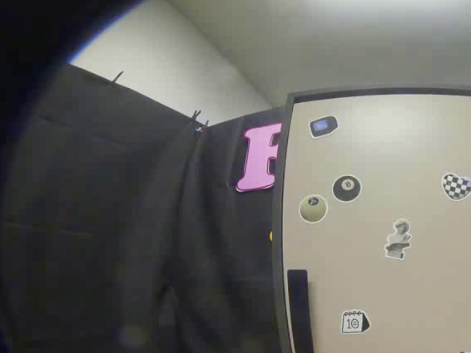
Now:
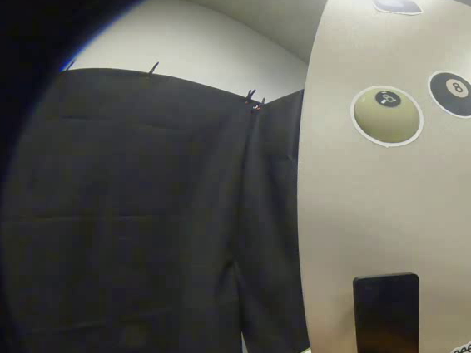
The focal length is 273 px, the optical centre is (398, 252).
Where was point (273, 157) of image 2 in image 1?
[216, 188]
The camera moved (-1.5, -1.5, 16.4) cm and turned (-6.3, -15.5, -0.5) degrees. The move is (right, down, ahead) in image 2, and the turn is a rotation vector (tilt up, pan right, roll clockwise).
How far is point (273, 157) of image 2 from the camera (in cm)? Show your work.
In image 1: (216, 188)
Lens distortion: too large to triangulate
Depth by eye ≈ 87.5 cm
